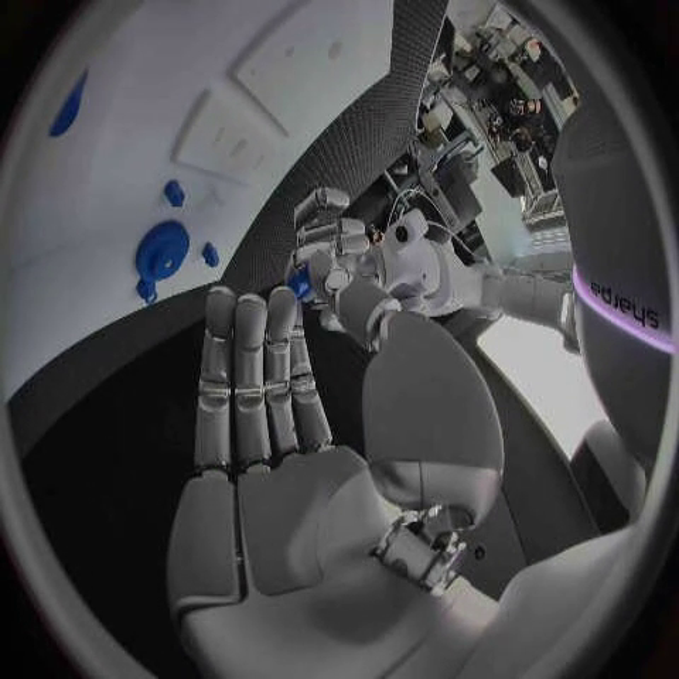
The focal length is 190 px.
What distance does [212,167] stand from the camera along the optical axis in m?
0.13

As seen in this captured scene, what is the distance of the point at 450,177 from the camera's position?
37.94 inches

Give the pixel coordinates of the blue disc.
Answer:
[161,251]

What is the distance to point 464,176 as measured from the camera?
0.93 m

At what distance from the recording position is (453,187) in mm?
967
